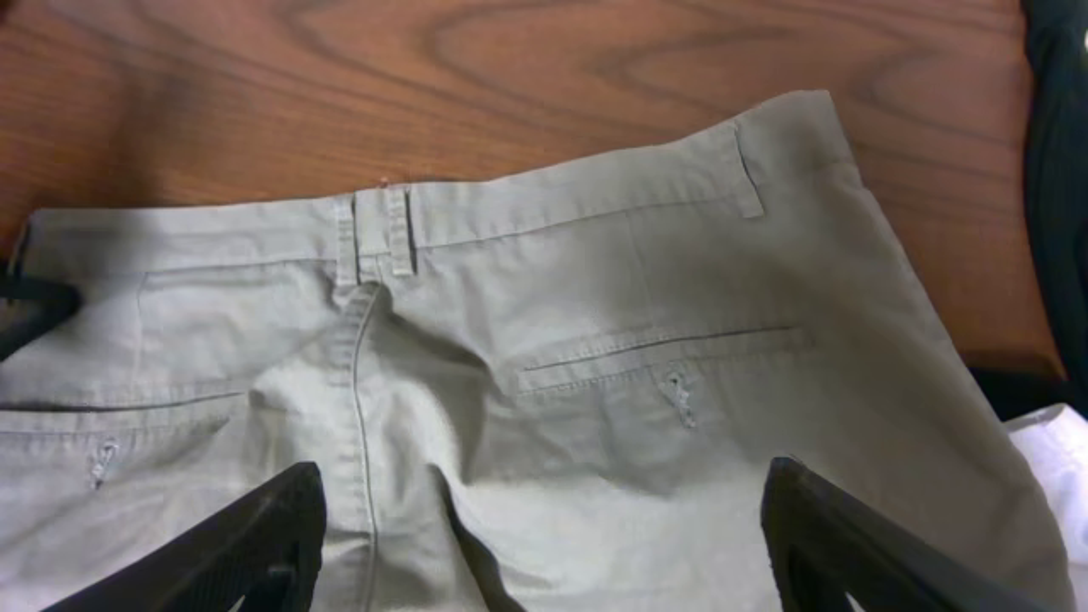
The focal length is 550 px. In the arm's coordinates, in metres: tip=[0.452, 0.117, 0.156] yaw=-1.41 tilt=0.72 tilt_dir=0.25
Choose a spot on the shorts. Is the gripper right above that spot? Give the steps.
Shorts: pixel (541, 347)
Where the gripper would land: (566, 484)
Error right in the picture: about -0.012 m
Error up in the picture: about 0.063 m
Picture right, in the arm's axes = (cos(yaw), sin(yaw)) = (cos(-1.41), sin(-1.41)) = (0.160, -0.987)
Picture up, in the arm's axes = (-sin(yaw), cos(yaw)) = (0.987, 0.160)
Move = error right * picture right + error up * picture up = -0.012 * (0.160, -0.987) + 0.063 * (0.987, 0.160) = (0.060, 0.022) m
Goal = tip + move = (0.452, 0.117) + (0.060, 0.022) = (0.512, 0.139) m
Length of the move = sqrt(0.060^2 + 0.022^2) = 0.064 m
Lined up (within 0.02 m)? 0.064 >= 0.02, so no
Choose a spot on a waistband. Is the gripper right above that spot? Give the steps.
Waistband: pixel (779, 141)
Where the gripper would land: (566, 484)
Error right in the picture: about 0.110 m
Error up in the picture: about 0.168 m
Picture right, in the arm's axes = (cos(yaw), sin(yaw)) = (cos(-1.41), sin(-1.41)) = (0.160, -0.987)
Picture up, in the arm's axes = (-sin(yaw), cos(yaw)) = (0.987, 0.160)
Move = error right * picture right + error up * picture up = 0.110 * (0.160, -0.987) + 0.168 * (0.987, 0.160) = (0.183, -0.082) m
Goal = tip + move = (0.452, 0.117) + (0.183, -0.082) = (0.635, 0.035) m
Length of the move = sqrt(0.183^2 + (-0.082)^2) = 0.201 m
Lined up (within 0.02 m)? 0.201 >= 0.02, so no
